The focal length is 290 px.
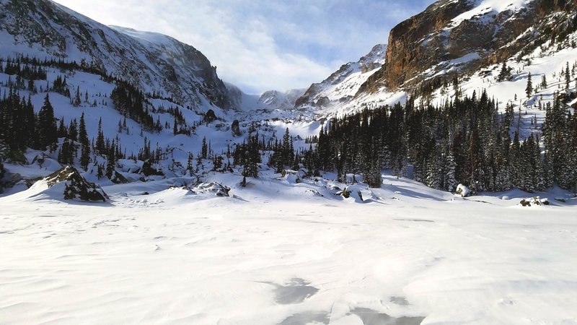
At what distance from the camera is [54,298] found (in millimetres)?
3807

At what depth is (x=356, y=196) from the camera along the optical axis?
3192 cm

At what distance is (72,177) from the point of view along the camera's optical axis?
73.5ft

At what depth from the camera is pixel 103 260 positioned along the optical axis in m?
6.02

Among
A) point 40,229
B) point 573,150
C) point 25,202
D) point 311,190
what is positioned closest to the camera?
point 40,229

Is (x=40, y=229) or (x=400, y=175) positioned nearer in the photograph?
(x=40, y=229)

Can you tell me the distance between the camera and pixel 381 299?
4.15 meters

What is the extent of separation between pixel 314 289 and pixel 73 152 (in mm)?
80760

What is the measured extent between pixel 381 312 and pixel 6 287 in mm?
5299

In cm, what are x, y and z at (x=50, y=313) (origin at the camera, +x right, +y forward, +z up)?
(-276, 336, -174)

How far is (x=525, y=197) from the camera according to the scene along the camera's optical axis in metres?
56.0

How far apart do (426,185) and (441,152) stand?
40.4ft

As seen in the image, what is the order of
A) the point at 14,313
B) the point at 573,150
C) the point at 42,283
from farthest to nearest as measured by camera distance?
the point at 573,150 → the point at 42,283 → the point at 14,313

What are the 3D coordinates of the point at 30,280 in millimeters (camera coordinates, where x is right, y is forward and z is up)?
(-3965, 4449, -1813)

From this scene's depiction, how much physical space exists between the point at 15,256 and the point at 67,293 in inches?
139

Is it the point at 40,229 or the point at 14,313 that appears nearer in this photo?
the point at 14,313

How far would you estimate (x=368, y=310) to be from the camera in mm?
3848

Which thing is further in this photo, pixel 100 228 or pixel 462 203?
pixel 462 203

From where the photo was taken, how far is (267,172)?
70.8 metres

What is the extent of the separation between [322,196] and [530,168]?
190 feet

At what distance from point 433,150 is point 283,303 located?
248 ft

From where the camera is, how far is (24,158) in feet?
156

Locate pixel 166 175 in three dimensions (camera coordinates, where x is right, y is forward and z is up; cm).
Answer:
(-2626, 6216, -287)
